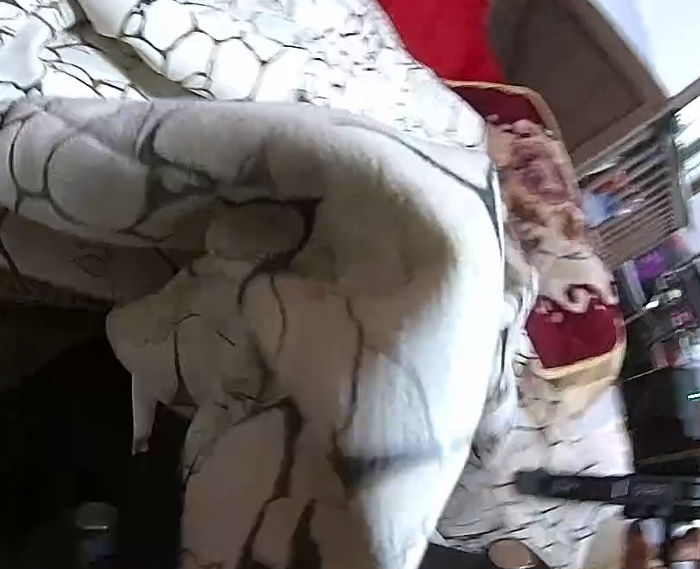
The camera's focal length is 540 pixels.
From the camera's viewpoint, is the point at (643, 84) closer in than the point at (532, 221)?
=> Nope.
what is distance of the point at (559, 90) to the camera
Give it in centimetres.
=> 119.9 cm.
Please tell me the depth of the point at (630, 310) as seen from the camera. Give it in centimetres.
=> 436.1 cm.
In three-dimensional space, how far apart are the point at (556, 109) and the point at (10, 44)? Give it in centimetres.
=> 128.2 cm.
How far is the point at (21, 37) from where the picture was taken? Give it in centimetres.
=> 15.1 cm.
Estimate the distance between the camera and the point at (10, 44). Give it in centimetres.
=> 14.7 cm.
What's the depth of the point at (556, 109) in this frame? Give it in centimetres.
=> 120.6 cm.
